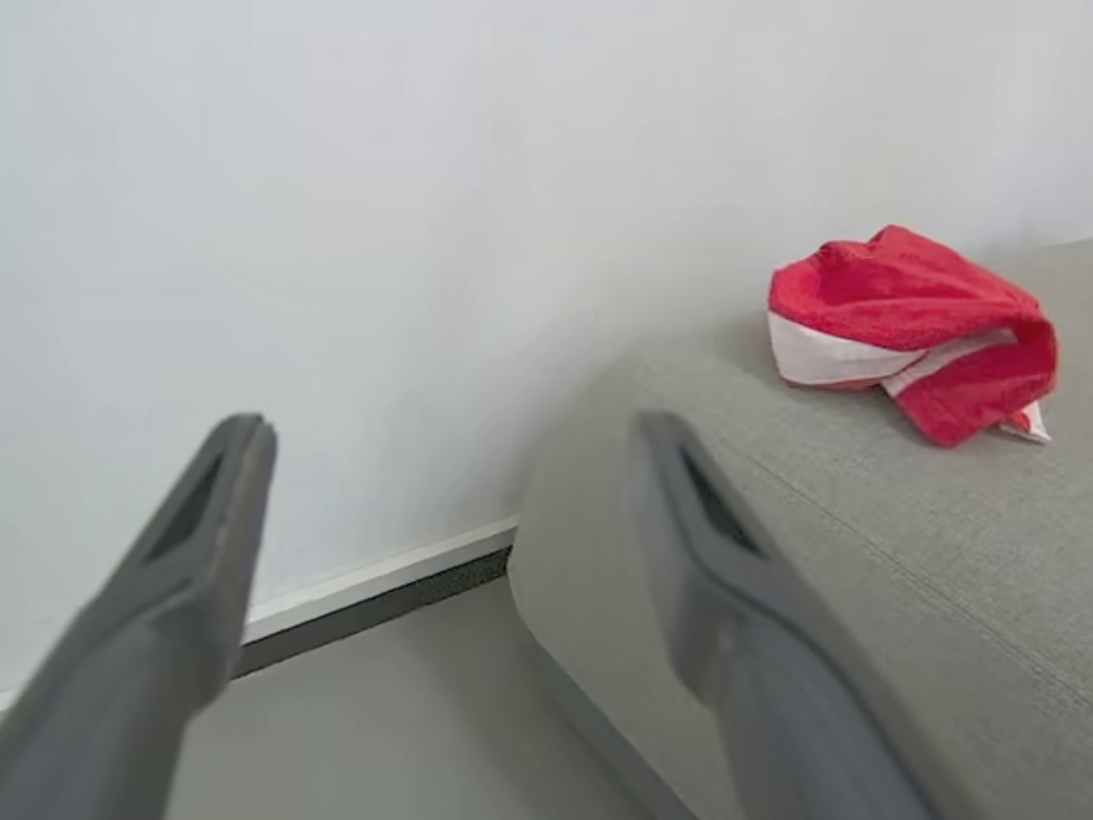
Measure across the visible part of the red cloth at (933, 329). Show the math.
True span: about 17.0 cm
Edges: (826, 244), (1028, 405)
Span in pixels = sqrt((1028 - 826)^2 + (405 - 244)^2) = 258 px
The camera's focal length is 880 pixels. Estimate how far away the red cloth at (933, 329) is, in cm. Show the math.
Depth = focal length * true span / span in pixels = 880 * 17.0 / 258 = 58.0 cm
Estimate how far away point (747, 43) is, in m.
0.717
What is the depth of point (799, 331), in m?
0.555
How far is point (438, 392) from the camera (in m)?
0.718
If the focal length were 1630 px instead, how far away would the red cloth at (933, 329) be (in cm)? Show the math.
Depth = focal length * true span / span in pixels = 1630 * 17.0 / 258 = 107.4 cm
